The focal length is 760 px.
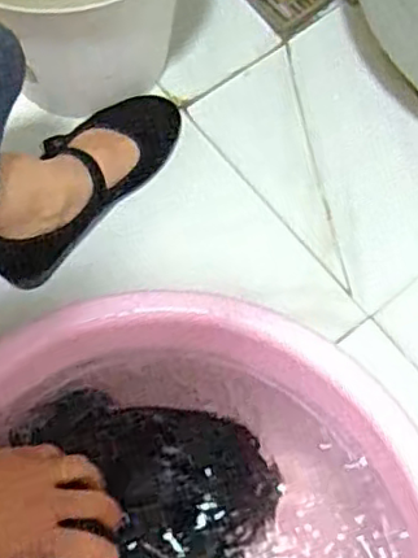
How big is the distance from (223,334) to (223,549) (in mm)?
160

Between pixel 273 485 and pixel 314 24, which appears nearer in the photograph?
pixel 273 485

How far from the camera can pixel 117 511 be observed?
558 mm

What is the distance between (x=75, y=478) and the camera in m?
0.55

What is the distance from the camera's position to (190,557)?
0.59 meters

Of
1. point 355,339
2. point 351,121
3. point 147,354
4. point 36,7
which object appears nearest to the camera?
point 36,7

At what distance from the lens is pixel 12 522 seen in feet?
1.65

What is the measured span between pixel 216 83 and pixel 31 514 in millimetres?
502

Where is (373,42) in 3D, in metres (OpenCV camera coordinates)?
(0.188, -0.273, 0.865)

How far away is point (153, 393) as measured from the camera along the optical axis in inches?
24.61

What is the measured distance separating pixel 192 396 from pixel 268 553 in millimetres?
131

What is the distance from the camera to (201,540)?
0.59m

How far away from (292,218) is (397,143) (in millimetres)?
150

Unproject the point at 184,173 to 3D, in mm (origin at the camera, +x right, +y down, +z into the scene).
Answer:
(-25, -111, 788)

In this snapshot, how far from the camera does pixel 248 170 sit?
79.5 cm

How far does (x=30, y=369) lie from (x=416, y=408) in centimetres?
35.2

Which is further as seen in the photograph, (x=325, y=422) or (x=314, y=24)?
(x=314, y=24)

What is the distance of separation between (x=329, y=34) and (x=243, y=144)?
0.18 meters

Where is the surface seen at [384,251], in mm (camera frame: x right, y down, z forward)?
(177, -29, 771)

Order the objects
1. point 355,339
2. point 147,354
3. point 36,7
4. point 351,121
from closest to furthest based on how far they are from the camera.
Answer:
point 36,7, point 147,354, point 355,339, point 351,121

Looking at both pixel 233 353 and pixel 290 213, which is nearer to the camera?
pixel 233 353

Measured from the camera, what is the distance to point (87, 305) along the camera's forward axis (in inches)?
23.79

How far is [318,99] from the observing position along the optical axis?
0.83 meters
